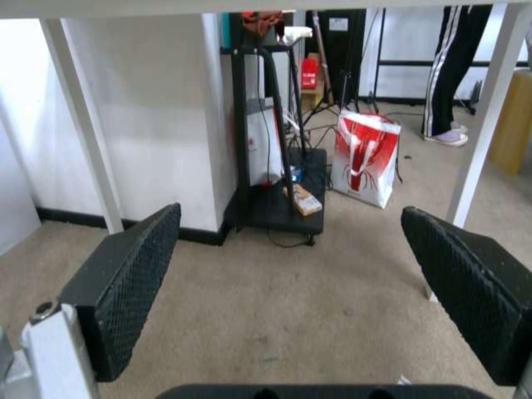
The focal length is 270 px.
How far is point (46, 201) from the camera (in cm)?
127.2
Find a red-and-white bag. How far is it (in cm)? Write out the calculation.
Pixel: (363, 172)
Edge pixels: (333, 155), (395, 163)
Size in the image = √((395 − 333)² + (163 − 155)²) = 63 px
Actual size ≈ 28.5 cm
Distance = focal length × actual size / size in the image = 270 × 28.5 / 63 = 122.1 cm
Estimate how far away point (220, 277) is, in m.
0.99
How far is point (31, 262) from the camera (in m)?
1.09
